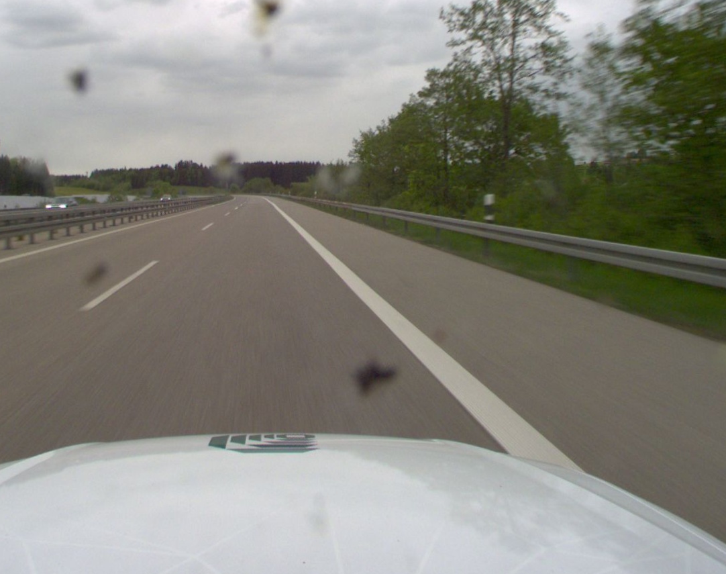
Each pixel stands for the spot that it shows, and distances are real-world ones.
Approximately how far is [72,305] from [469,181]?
33.6 metres

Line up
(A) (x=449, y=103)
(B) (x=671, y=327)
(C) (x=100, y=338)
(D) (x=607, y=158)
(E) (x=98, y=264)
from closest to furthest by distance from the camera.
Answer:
(C) (x=100, y=338) → (B) (x=671, y=327) → (E) (x=98, y=264) → (D) (x=607, y=158) → (A) (x=449, y=103)

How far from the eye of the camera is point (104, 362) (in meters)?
5.70

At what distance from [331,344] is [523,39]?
96.8 feet

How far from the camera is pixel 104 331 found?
6973 mm

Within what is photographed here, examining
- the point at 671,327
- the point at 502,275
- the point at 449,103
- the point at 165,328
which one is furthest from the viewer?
the point at 449,103

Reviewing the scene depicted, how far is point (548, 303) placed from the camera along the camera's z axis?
9.39 metres

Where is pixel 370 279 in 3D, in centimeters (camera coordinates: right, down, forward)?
(3, -15, 1140)

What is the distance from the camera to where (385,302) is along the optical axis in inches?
360

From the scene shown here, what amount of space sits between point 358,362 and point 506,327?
226 cm

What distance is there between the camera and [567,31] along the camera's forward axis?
31827 mm

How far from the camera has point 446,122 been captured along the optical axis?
34.2 meters

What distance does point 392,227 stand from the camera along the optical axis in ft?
85.5

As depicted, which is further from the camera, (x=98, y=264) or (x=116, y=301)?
(x=98, y=264)

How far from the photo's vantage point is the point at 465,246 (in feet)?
57.8

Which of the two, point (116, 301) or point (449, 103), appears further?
point (449, 103)

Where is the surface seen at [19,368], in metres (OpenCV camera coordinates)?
(-3.04, 0.73, 5.48)

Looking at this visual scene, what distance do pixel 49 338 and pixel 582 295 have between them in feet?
23.8

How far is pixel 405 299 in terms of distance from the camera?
371 inches

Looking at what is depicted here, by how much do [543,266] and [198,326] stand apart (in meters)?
7.88

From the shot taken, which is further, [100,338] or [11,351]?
[100,338]

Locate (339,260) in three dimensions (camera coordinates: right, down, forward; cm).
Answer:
(-60, -58, 1429)

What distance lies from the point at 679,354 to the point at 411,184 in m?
43.5
